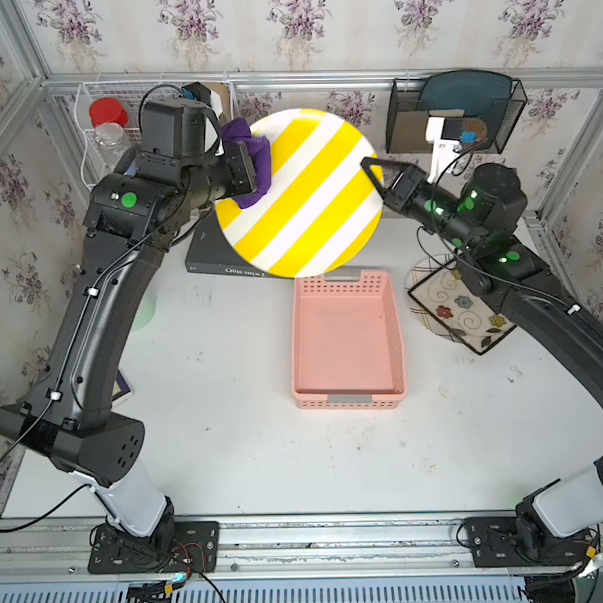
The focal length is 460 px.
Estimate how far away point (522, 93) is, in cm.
93.1
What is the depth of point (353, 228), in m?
0.676
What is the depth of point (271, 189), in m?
0.695
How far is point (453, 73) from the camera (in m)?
0.905
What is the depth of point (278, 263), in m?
0.684
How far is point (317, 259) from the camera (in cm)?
68.3
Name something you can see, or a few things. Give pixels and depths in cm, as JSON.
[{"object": "teal plate in holder", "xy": [477, 95], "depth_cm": 93.9}, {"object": "red lidded jar", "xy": [101, 110], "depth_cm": 92.8}, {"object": "pink plastic basket", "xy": [339, 314], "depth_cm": 103.8}]
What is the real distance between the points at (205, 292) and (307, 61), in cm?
55.8
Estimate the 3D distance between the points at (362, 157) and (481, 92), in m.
0.416
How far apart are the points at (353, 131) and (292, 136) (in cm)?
9.3
